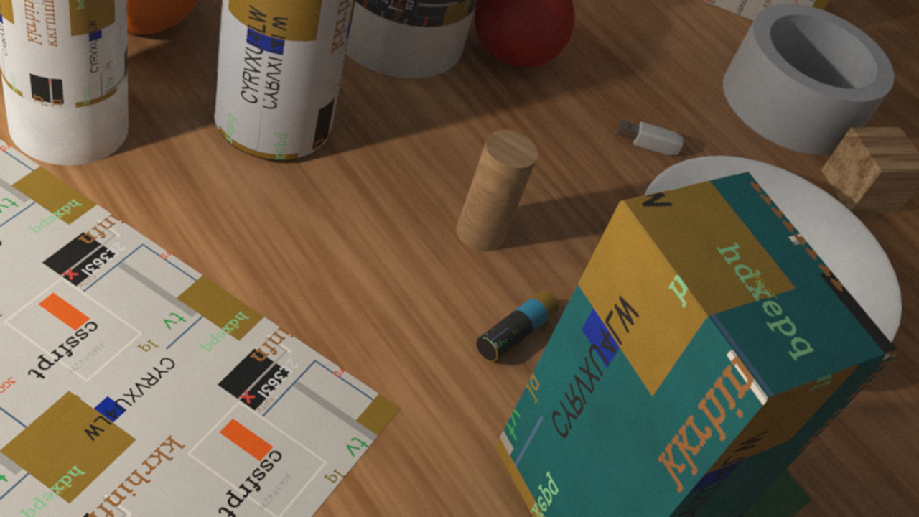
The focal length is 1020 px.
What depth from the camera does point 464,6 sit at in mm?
615

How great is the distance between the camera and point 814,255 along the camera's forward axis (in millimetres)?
358

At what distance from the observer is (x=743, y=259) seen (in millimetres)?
348

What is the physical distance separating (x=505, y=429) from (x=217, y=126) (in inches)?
9.34

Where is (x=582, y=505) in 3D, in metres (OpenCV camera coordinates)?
(0.051, 0.102, 0.420)

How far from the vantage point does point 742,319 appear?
330mm

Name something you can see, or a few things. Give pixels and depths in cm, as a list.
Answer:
- cylinder (496, 189): 52.3 cm
- block (874, 169): 63.0 cm

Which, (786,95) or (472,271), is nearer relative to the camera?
(472,271)

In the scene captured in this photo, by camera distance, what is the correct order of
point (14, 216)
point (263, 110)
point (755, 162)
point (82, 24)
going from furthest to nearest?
point (755, 162) > point (263, 110) > point (14, 216) > point (82, 24)

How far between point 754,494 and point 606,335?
0.310 feet

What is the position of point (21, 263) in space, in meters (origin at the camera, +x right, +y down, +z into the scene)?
(-0.208, 0.003, 0.485)

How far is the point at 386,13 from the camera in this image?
23.74 inches

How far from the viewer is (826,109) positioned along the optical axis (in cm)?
65.5

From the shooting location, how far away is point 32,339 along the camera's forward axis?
1.510ft

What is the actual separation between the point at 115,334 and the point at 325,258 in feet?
0.369

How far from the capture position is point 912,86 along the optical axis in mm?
769

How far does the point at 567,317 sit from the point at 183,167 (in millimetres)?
251
